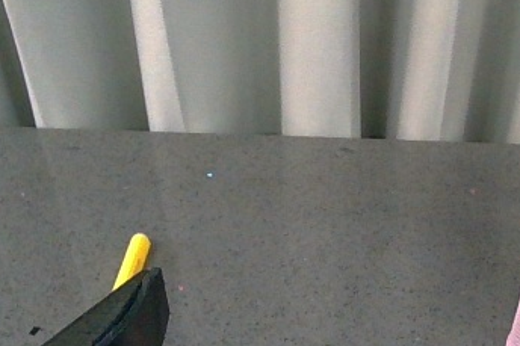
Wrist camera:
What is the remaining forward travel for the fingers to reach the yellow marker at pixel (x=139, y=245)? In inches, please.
Approximately 11.8 inches.
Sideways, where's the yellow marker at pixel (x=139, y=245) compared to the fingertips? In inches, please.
Approximately 6.8 inches left.
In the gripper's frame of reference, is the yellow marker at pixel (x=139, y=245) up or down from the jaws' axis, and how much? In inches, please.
The gripper should go 8.6 inches down.
